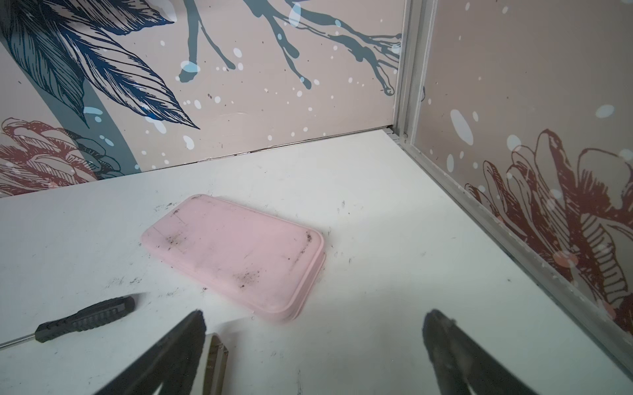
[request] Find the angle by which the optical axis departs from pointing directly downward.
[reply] about 51 deg
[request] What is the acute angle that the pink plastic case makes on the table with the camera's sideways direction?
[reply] about 26 deg
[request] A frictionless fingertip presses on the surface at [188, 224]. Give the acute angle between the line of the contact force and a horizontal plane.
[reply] about 90 deg
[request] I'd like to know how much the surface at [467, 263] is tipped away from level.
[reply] about 0 deg
